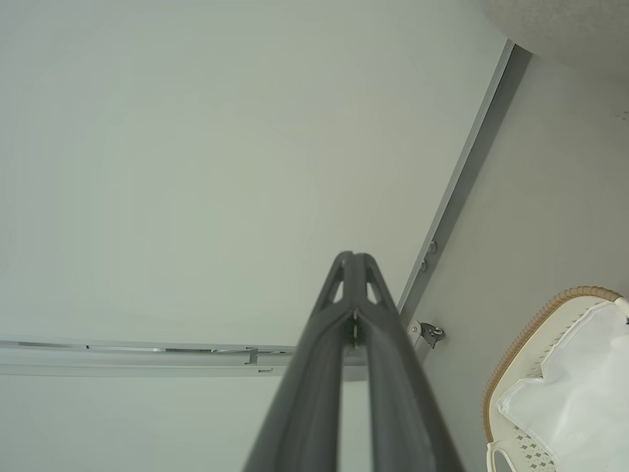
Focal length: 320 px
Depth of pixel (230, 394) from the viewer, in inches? 31.5
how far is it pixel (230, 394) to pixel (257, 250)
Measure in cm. 35.7
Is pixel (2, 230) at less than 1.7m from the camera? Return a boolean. true
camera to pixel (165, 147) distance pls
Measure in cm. 64.5
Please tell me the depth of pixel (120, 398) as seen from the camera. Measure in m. 0.752
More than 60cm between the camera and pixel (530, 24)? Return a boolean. false
